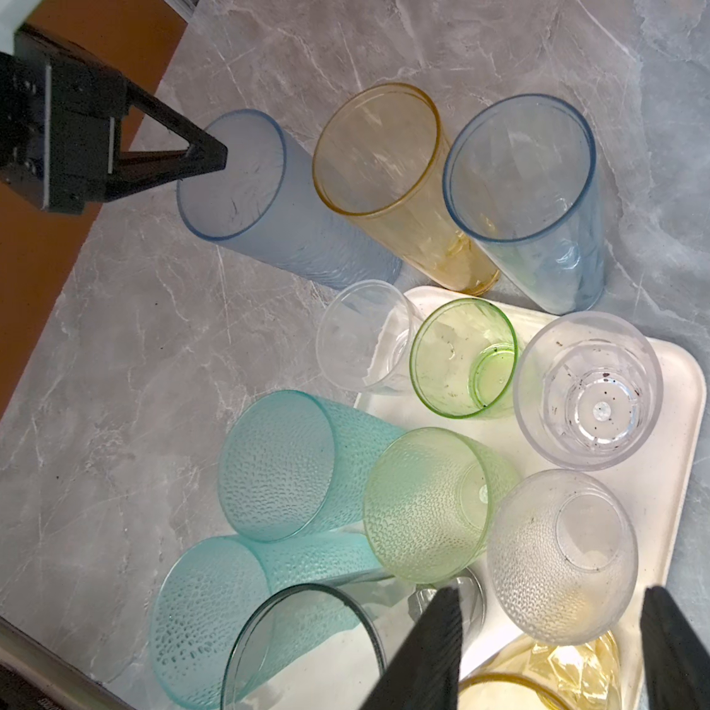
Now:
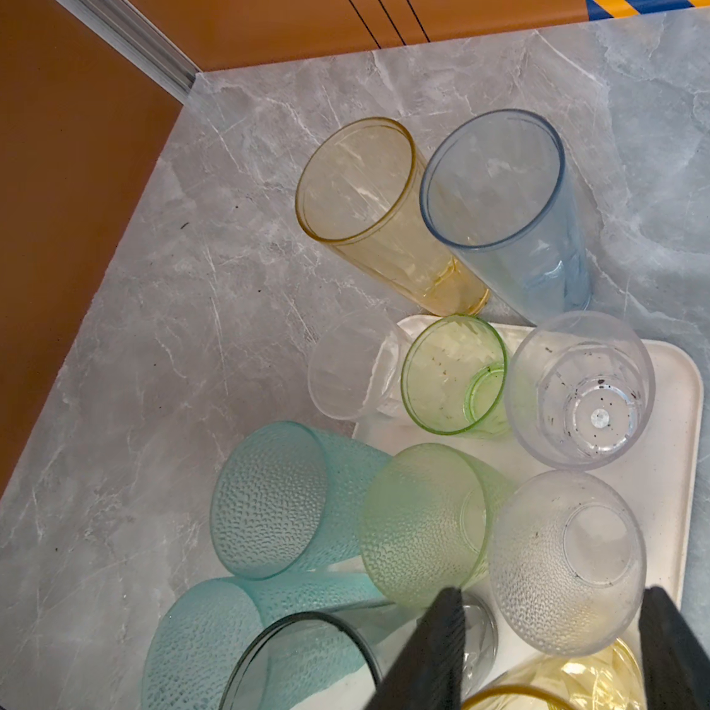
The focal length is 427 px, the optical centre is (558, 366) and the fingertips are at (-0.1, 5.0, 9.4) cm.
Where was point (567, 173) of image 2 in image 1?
[596, 170]
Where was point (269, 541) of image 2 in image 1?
[273, 501]
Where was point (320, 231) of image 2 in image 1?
[337, 202]
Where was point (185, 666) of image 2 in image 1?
[190, 611]
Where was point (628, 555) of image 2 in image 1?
[616, 544]
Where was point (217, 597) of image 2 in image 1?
[221, 551]
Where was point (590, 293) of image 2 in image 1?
[603, 284]
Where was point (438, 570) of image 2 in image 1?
[435, 544]
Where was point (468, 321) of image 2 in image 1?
[479, 303]
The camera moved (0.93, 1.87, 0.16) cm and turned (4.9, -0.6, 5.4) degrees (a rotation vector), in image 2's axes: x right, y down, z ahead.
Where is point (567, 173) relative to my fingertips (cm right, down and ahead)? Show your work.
Match in image 1: (596, 170)
Lens distortion: small
With the camera's turn undone = (596, 170) rotated by (-4.9, 0.6, -5.4) degrees = (583, 210)
Parallax in y = 210 − 173 = 37 px
Pixels from centre = 210 − 366 = -156 px
Depth = (focal length × move down − pixels from centre × move ahead) / parallax = (427 × 1.87 − (-156) × 0.16) / 37 = (798.49 − (-24.96)) / 37 = 823.45 / 37 = 22.3 cm
Right of the camera ≈ 0.5 cm
Down from the camera ≈ -9.4 cm
Offset = (right, down, depth) − fingertips = (0.5, -9.4, 22.3) − (-0.1, 5.0, 9.4) = (0.6, -14.4, 12.9) cm
If I closed now, would that point be between the fingertips? no
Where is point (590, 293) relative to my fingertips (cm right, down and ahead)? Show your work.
Match in image 1: (603, 284)
Lens distortion: small
With the camera's turn undone = (603, 284) rotated by (-4.9, 0.6, -5.4) degrees = (601, 317)
Parallax in y = 317 − 293 = 24 px
Pixels from centre = 317 − 366 = -49 px
Depth = (focal length × move down − pixels from centre × move ahead) / parallax = (427 × 1.87 − (-49) × 0.16) / 24 = (798.49 − (-7.84)) / 24 = 806.33 / 24 = 33.6 cm
Right of the camera ≈ 2.5 cm
Down from the camera ≈ -5.3 cm
Offset = (right, down, depth) − fingertips = (2.5, -5.3, 33.6) − (-0.1, 5.0, 9.4) = (2.6, -10.3, 24.2) cm
If I closed now, would that point be between the fingertips? no
